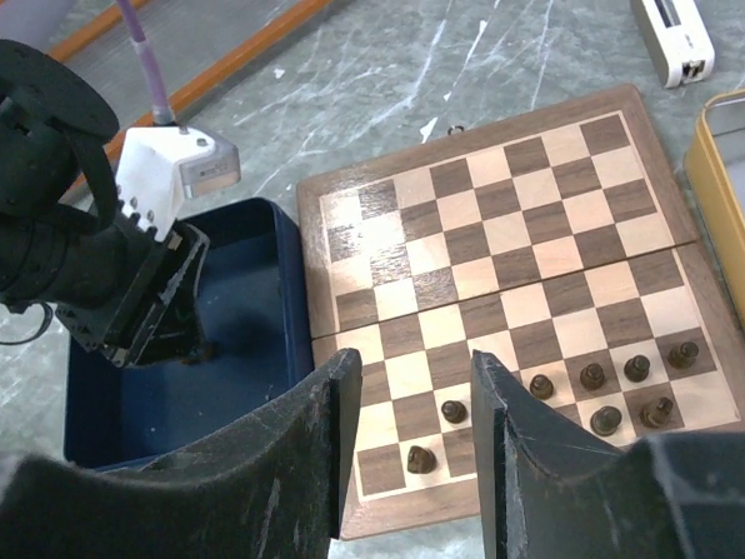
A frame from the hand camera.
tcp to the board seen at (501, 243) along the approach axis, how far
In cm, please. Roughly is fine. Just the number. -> 21
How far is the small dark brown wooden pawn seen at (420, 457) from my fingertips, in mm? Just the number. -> 220
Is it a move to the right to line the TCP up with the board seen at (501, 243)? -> yes
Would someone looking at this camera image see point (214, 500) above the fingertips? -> no
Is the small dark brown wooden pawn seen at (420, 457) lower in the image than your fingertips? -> yes
